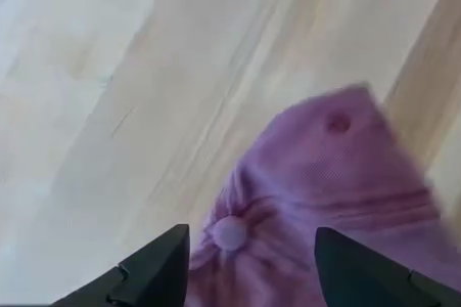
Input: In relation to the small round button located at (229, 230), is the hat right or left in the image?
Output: Right.
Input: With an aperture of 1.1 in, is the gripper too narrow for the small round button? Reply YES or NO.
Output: NO.
